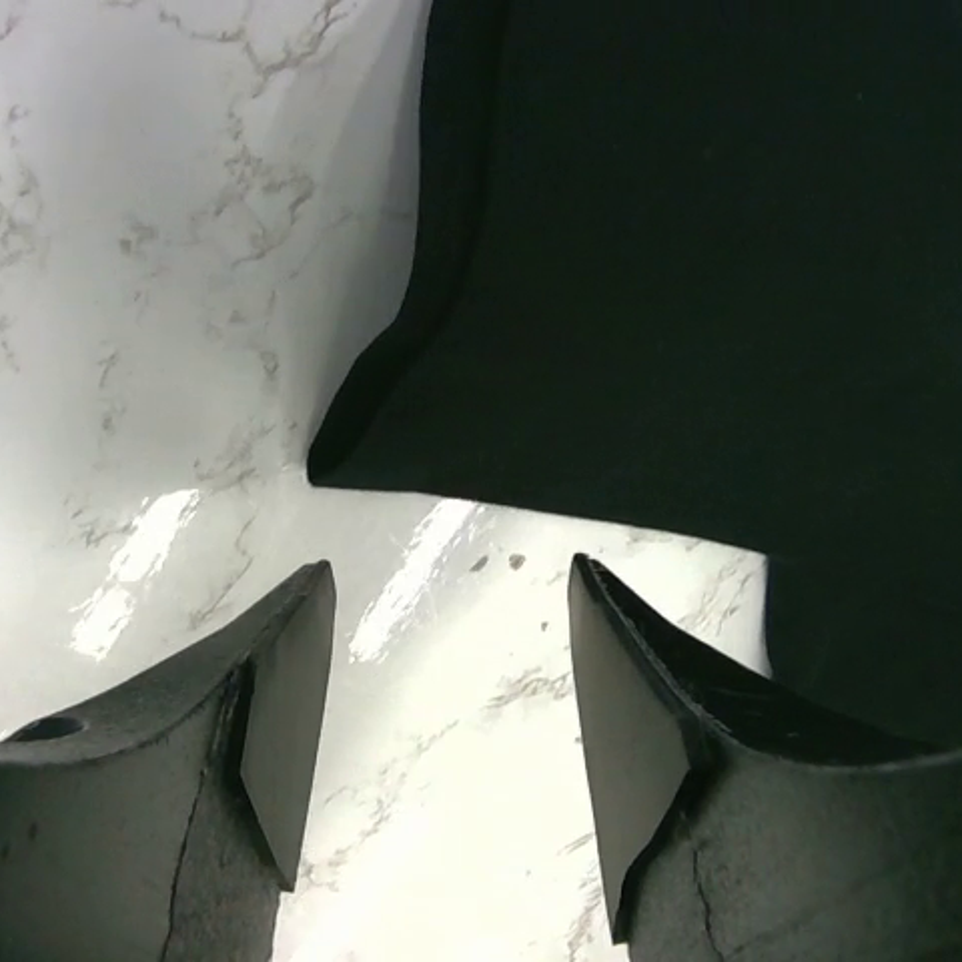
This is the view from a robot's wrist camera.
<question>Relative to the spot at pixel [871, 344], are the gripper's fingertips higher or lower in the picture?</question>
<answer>lower</answer>
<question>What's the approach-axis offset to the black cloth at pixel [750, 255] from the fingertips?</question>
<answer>0.090 m</answer>
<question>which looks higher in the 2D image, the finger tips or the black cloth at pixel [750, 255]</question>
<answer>the black cloth at pixel [750, 255]</answer>
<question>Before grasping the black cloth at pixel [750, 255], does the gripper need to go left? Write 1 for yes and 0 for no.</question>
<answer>0</answer>
